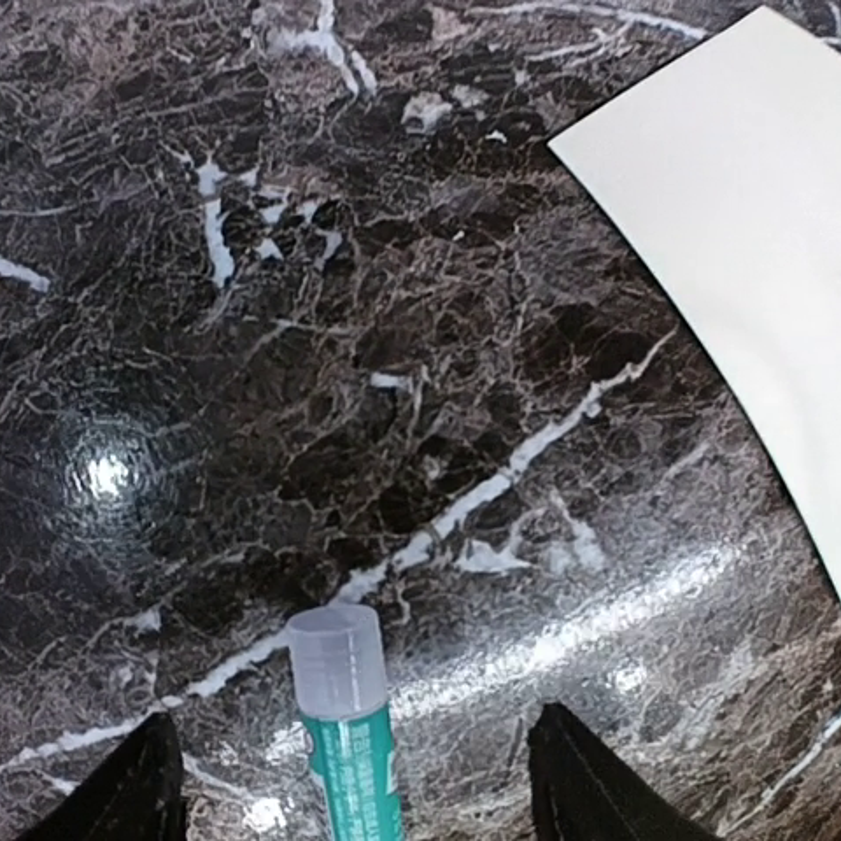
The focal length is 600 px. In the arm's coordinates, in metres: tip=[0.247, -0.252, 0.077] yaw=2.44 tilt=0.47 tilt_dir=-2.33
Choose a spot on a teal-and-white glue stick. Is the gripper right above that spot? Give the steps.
Teal-and-white glue stick: at (333, 640)
Where the gripper would land: (352, 662)
Error right in the image ≈ -0.005 m
Error up in the image ≈ 0.005 m
Image right, in the arm's axes = (cos(yaw), sin(yaw)) = (cos(2.44), sin(2.44)) = (-0.764, 0.645)
Image up, in the arm's axes = (-sin(yaw), cos(yaw)) = (-0.645, -0.764)
Move = error right · image right + error up · image up = -0.005 · (-0.764, 0.645) + 0.005 · (-0.645, -0.764) = (0.001, -0.007) m
Target = tip + move = (0.247, -0.252) + (0.001, -0.007) = (0.248, -0.259) m
Length of the move = √(0.001² + (-0.007)²) = 0.007 m
Lined up (within 0.02 m)? 0.007 < 0.02, so yes
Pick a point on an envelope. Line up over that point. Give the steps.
Envelope: at (754, 167)
Where the gripper would land: (352, 662)
Error right in the image ≈ 0.140 m
Error up in the image ≈ 0.142 m
Image right, in the arm's axes = (cos(yaw), sin(yaw)) = (cos(2.44), sin(2.44)) = (-0.764, 0.645)
Image up, in the arm's axes = (-sin(yaw), cos(yaw)) = (-0.645, -0.764)
Move = error right · image right + error up · image up = 0.140 · (-0.764, 0.645) + 0.142 · (-0.645, -0.764) = (-0.199, -0.018) m
Target = tip + move = (0.247, -0.252) + (-0.199, -0.018) = (0.048, -0.270) m
Length of the move = √((-0.199)² + (-0.018)²) = 0.200 m
Lined up before the move (within 0.02 m)? 0.200 ≥ 0.02, so no
